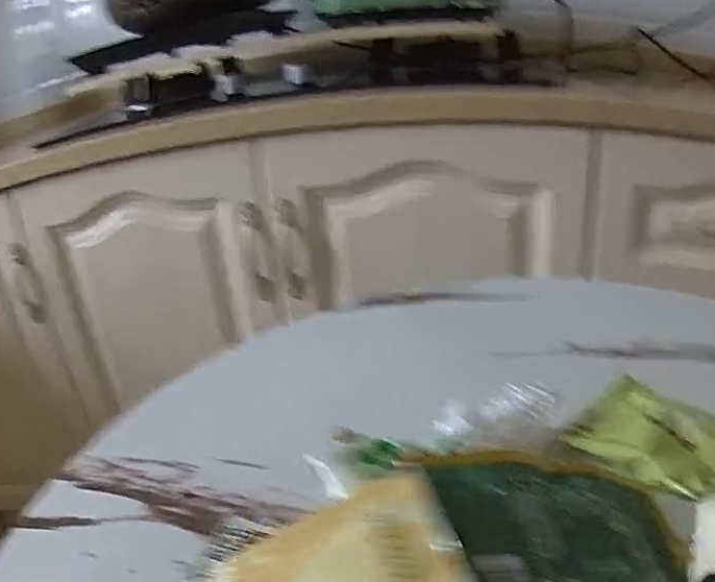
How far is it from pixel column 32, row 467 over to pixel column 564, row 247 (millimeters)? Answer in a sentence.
The Euclidean distance from pixel column 32, row 467 to pixel column 564, row 247 measures 1039 mm.
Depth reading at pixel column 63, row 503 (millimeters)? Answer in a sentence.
The camera depth at pixel column 63, row 503 is 290 mm.
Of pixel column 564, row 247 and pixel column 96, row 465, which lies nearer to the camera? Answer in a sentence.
When pixel column 564, row 247 and pixel column 96, row 465 are compared by distance to the camera, the closer is pixel column 96, row 465.
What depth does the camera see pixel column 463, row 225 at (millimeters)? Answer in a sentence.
In this image, the depth of pixel column 463, row 225 is roughly 789 mm.
